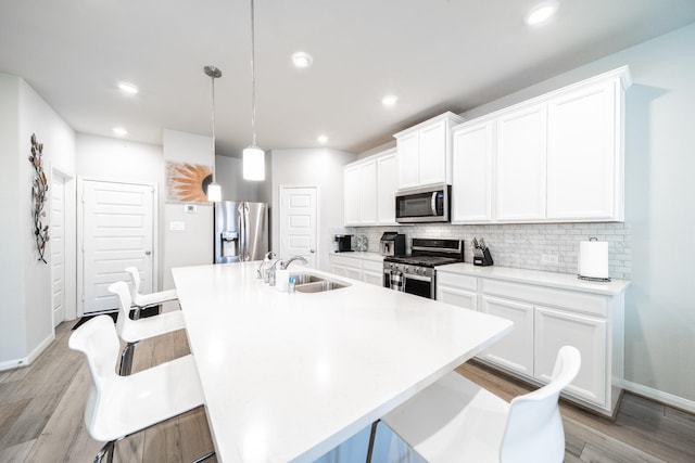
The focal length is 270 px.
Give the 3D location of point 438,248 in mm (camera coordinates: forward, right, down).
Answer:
(3439, 1164, 223)

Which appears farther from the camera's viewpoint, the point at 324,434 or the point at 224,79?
the point at 224,79

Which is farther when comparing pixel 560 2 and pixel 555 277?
pixel 555 277

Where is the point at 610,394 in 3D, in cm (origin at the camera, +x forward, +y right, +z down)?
(176, 173, 107)

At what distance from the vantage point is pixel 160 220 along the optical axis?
4.40 metres

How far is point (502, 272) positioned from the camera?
7.94 ft

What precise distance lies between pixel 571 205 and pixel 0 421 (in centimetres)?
438

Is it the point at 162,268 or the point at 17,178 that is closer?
the point at 17,178

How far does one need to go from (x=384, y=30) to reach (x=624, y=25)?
1656 mm

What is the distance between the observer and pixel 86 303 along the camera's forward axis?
390cm

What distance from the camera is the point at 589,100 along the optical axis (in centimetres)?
203

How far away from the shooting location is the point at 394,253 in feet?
12.5

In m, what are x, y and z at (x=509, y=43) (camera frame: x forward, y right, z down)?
(2.03, 1.23, -1.42)

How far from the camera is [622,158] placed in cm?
194

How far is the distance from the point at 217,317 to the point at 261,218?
3.39 metres

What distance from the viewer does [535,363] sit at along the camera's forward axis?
2090 mm

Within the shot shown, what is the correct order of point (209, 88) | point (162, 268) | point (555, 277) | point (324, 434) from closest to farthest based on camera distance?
1. point (324, 434)
2. point (555, 277)
3. point (209, 88)
4. point (162, 268)

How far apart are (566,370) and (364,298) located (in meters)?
1.00

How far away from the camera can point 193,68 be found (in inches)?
93.3

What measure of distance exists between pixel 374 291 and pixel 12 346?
3.37 meters

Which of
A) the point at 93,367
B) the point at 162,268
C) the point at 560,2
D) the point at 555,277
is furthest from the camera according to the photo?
the point at 162,268

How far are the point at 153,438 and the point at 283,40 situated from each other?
2.83 m

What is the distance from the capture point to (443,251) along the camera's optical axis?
3367 mm
